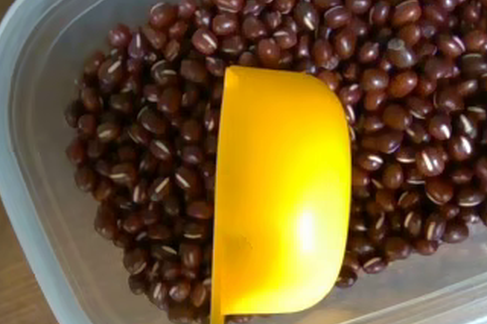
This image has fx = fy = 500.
Operator: How long does the smooth orange-yellow plastic scoop measure from end to end? Measure in mm. Format: JSON
Robot: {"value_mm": 54}
Operator: Looking at the picture, what's the actual width of the smooth orange-yellow plastic scoop? Measure in mm. Format: JSON
Robot: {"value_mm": 28}
